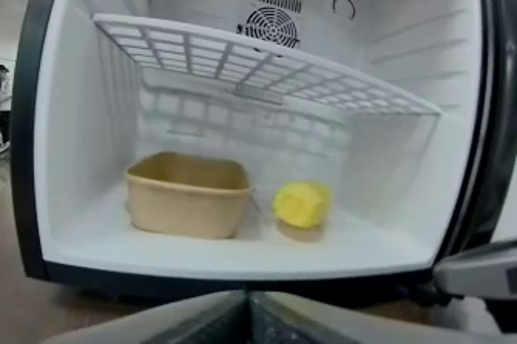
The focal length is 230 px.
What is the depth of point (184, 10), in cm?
29.5
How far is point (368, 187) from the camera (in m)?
0.331
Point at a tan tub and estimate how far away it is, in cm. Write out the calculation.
Location: (185, 193)
Opposite edges: (127, 187), (248, 202)
Size in the image = sqrt((248 - 127)^2 + (202 - 187)^2) = 122 px
Physical size: about 10.2 cm
Distance from the camera = focal length * physical size / size in the image = 230 * 10.2 / 122 = 19.2 cm
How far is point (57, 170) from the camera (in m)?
0.137
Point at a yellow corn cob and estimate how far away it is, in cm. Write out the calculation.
Location: (301, 204)
Opposite edges: (295, 229), (306, 182)
Size in the image = sqrt((306 - 295)^2 + (229 - 182)^2) = 48 px
Physical size: about 4.8 cm
Distance from the camera = focal length * physical size / size in the image = 230 * 4.8 / 48 = 23.0 cm
